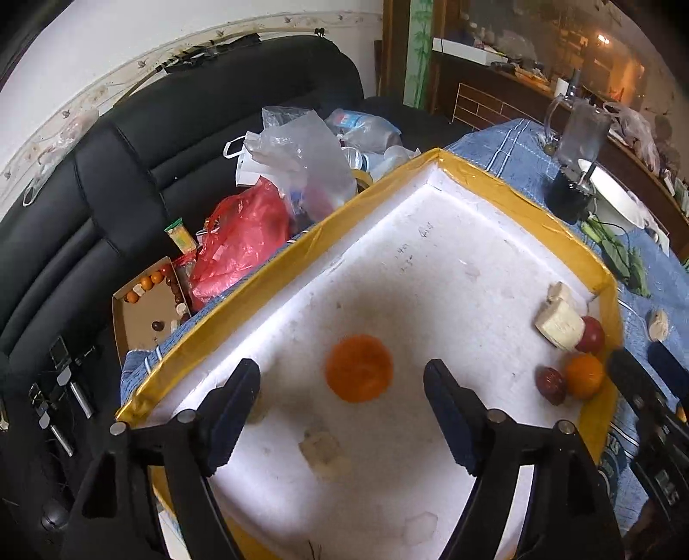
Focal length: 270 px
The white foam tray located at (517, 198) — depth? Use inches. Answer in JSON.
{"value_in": 7.5}
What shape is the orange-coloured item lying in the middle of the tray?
It is round.
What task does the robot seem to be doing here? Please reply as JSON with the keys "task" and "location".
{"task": "picking up or sorting food items", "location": "white tray with yellow edges"}
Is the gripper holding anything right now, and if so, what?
Nothing, its jaws are open
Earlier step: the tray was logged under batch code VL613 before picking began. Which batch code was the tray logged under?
Batch code VL613
